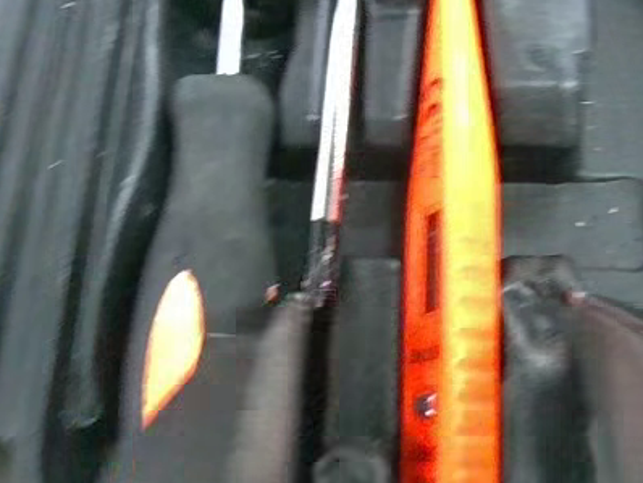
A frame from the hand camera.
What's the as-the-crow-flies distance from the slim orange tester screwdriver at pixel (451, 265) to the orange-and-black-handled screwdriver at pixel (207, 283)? About 39 mm.
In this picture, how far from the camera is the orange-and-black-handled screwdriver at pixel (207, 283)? About 106 mm.
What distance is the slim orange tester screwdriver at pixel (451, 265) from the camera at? About 101 mm.
